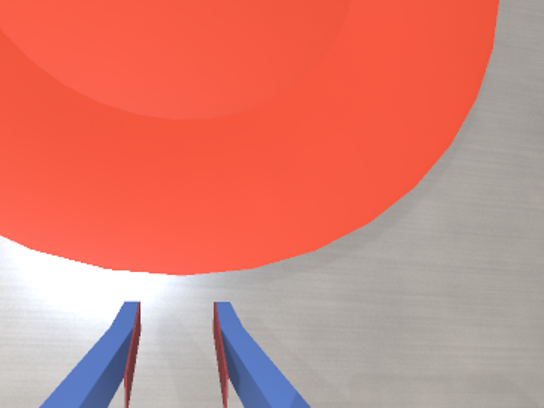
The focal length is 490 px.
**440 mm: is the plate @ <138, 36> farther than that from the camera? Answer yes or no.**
No.

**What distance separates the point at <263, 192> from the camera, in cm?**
17.4 cm.

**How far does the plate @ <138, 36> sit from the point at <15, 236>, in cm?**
8.6 cm.

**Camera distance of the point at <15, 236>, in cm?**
13.8 cm.

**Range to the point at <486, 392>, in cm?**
20.6 cm.

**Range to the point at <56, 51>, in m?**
0.165 m.

